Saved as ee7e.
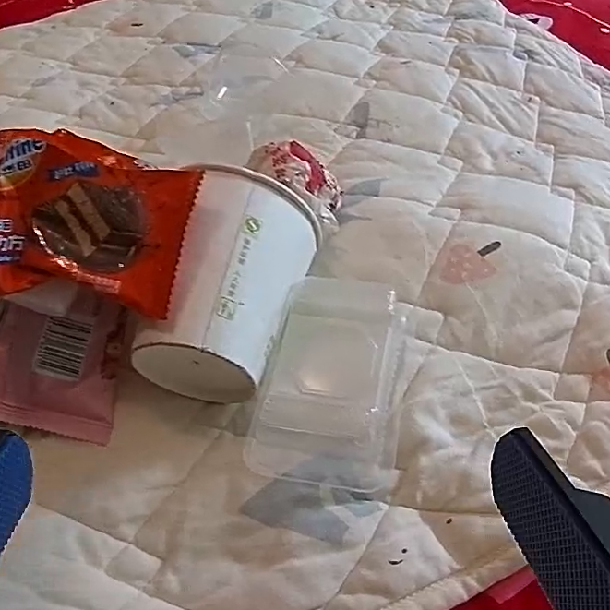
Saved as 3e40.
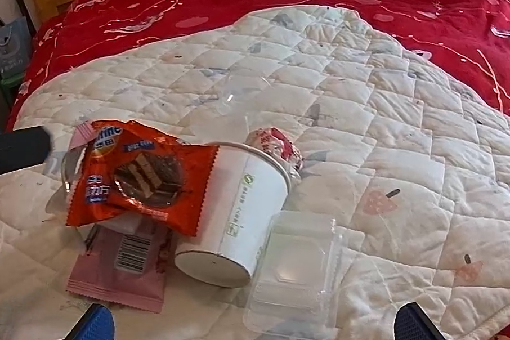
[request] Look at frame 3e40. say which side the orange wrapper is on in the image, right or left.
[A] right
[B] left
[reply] B
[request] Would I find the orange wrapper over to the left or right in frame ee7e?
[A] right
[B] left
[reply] B
